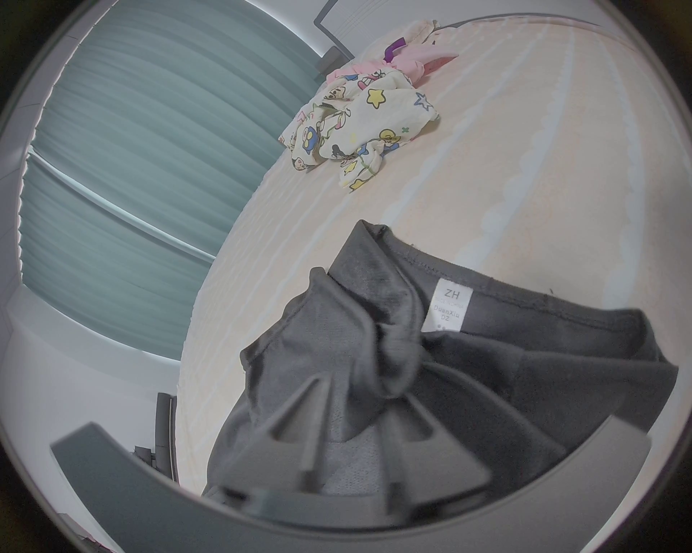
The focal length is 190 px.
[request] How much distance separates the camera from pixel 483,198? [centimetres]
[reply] About 10.0 cm.
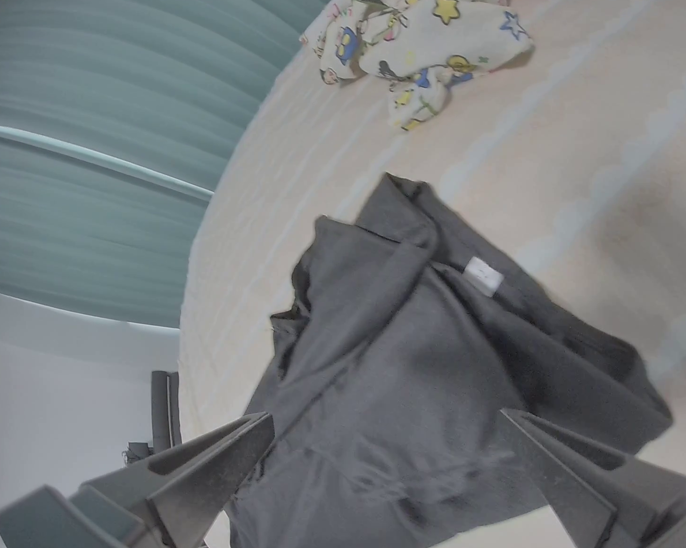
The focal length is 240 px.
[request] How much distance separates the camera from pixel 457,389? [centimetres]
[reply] About 10.6 cm.
